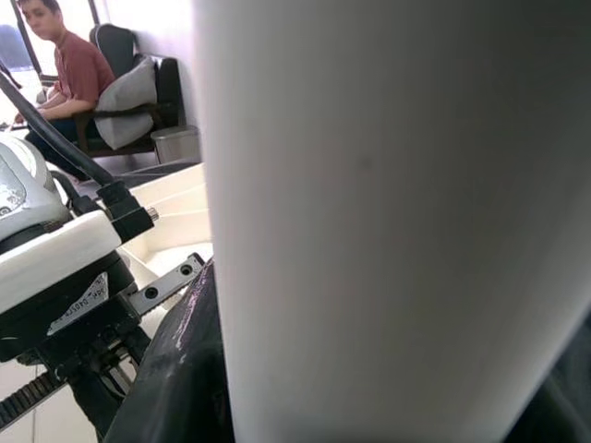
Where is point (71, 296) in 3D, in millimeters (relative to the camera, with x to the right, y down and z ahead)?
(-75, 27, 124)

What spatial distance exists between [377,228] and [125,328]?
0.458 feet

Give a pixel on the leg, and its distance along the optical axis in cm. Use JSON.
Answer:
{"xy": [388, 221], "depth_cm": 4.6}

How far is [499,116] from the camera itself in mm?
41

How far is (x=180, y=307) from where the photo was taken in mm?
67

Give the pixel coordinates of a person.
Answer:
[69,69]

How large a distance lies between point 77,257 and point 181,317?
76 millimetres

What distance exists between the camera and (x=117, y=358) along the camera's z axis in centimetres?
15.9

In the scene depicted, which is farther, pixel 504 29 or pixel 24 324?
pixel 24 324

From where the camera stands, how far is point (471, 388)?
58 mm

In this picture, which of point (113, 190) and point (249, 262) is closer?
point (249, 262)

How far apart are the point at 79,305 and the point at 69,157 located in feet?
0.188

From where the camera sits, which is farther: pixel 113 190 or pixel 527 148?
pixel 113 190

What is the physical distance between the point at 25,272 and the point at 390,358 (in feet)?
0.374

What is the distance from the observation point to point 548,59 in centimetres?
3.9

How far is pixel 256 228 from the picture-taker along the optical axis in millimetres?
52

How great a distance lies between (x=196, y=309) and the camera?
6.6 cm

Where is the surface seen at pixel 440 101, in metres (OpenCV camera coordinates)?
(0.016, -0.012, 0.041)

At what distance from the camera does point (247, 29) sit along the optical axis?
0.043m
